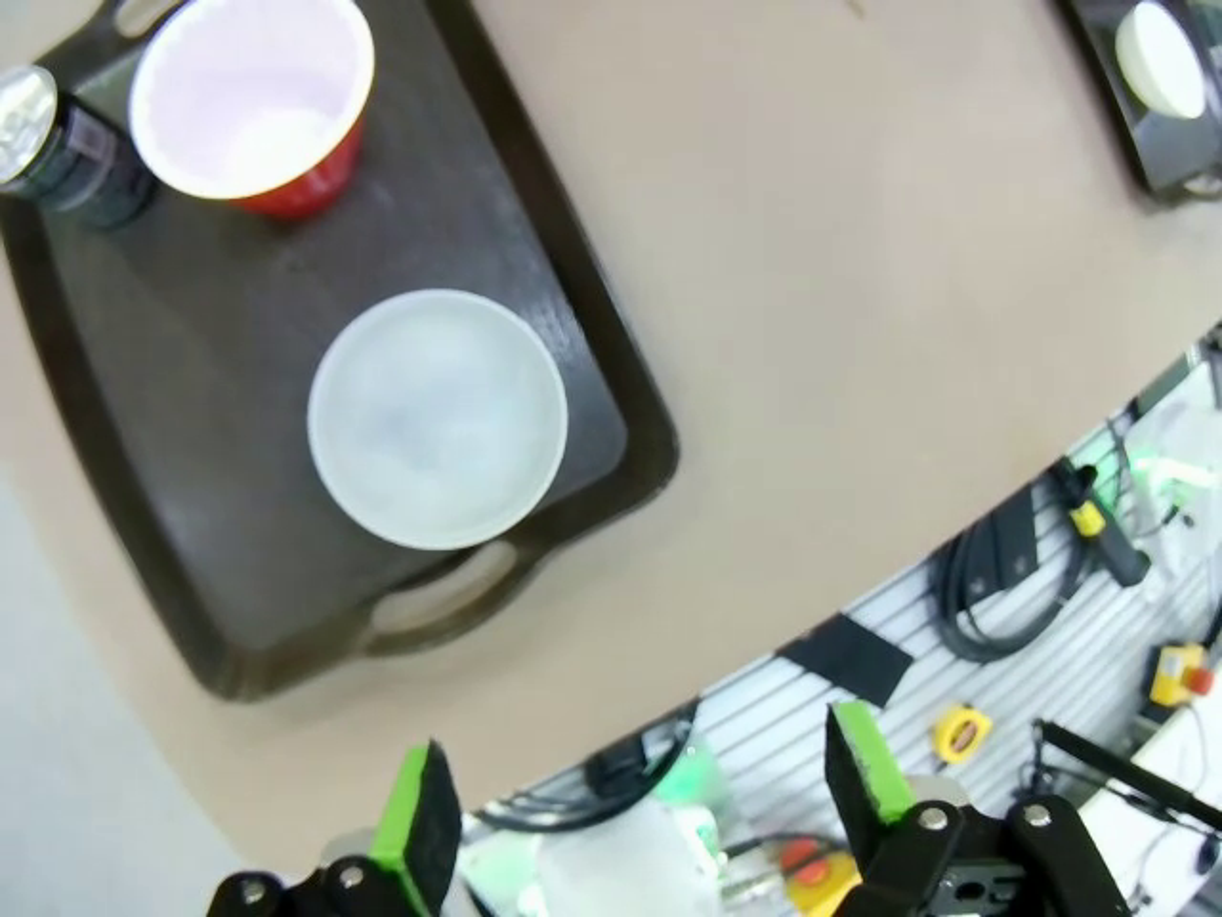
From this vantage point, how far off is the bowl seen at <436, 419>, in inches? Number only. 12.5
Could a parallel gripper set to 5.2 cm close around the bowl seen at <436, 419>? no
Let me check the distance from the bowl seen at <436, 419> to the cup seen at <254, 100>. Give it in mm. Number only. 165
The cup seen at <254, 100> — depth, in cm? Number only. 21.2
